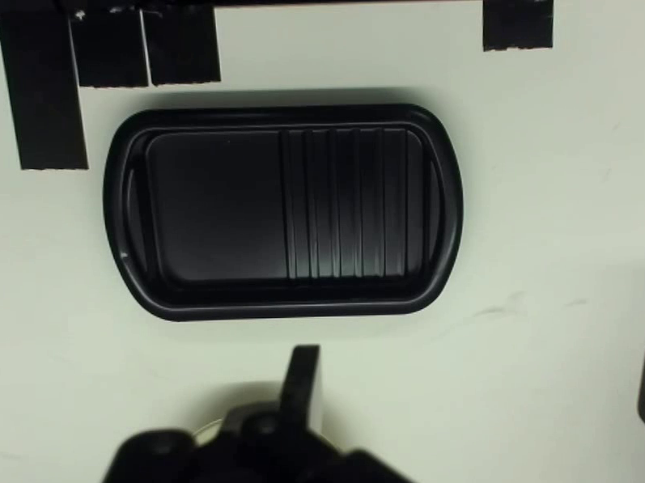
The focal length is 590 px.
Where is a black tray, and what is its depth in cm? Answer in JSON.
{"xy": [285, 209], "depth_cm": 44.3}
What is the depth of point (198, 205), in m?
0.440
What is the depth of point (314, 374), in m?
0.139
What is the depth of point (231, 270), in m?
0.458
